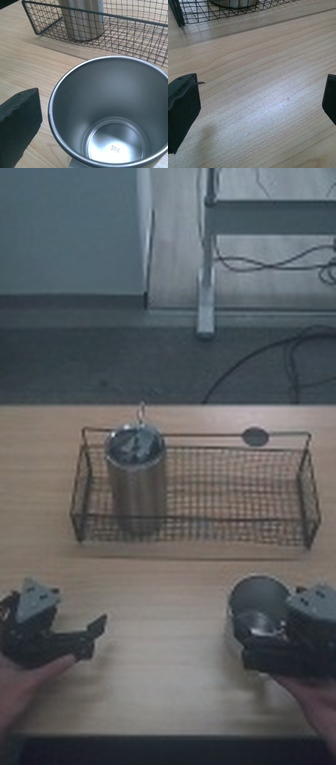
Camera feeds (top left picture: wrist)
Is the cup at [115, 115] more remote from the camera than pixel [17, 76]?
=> No.
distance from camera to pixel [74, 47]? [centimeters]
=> It's about 32.3 centimeters away.
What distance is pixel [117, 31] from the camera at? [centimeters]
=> About 33.0 centimeters from the camera.
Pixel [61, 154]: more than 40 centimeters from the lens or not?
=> No.
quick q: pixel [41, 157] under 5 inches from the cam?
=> No.
